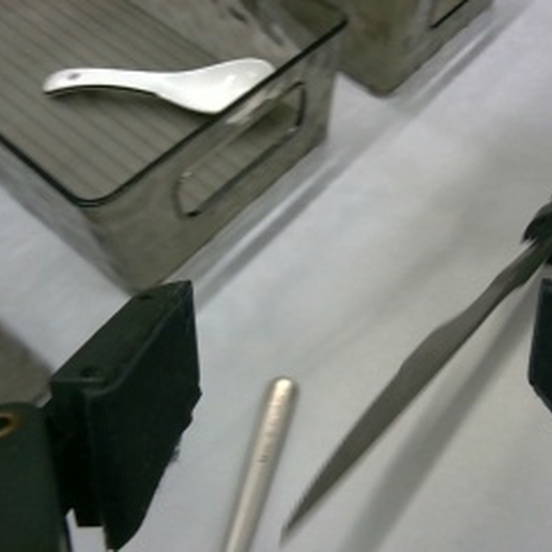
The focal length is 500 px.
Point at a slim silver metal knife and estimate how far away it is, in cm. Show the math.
Pixel: (415, 369)
Opposite edges: (304, 493), (538, 242)
Apparent size = √((538 − 304)² + (493 − 242)²) = 343 px
Actual size ≈ 15.0 cm
Distance = focal length × actual size / apparent size = 500 × 15.0 / 343 = 21.9 cm
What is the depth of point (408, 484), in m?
0.210
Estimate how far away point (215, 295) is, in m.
0.244
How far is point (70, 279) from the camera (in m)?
0.240
